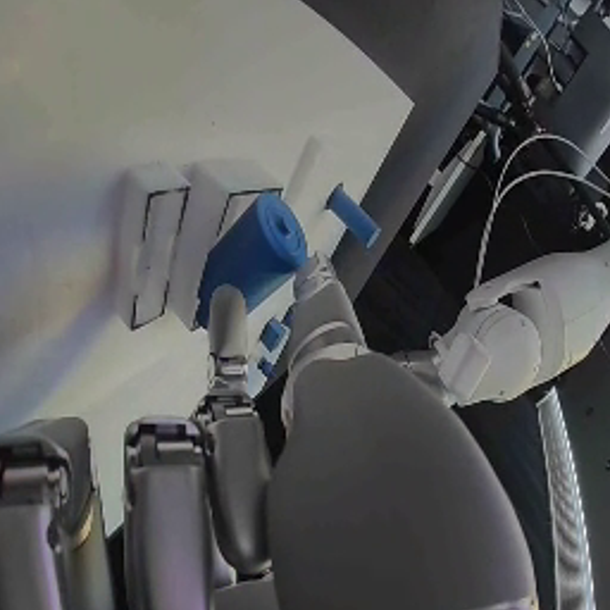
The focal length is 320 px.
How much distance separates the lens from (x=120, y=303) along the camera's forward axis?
12.3 centimetres

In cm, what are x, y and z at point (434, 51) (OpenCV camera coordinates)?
(11.7, -19.1, 25.7)

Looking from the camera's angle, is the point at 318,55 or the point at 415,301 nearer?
the point at 318,55

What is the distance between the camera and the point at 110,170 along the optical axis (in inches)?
3.65

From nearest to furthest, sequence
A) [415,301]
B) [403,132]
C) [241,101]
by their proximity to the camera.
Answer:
[241,101] → [403,132] → [415,301]

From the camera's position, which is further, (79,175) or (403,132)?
(403,132)

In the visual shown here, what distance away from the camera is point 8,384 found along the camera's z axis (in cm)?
8.9

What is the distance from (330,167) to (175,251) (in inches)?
5.04

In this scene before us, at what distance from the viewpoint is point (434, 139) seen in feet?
1.49

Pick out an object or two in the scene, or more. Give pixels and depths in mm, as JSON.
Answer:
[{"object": "blue cylinder", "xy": [256, 256], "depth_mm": 135}]

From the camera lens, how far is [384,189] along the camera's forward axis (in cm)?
39.7

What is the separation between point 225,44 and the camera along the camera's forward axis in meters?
0.10

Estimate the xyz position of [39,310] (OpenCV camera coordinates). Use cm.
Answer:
(-9.4, -0.3, 9.1)

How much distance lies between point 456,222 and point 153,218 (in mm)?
2608

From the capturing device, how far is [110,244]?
0.11 metres

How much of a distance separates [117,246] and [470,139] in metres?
1.71

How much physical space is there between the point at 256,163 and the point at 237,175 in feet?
0.08

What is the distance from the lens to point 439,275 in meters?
2.44
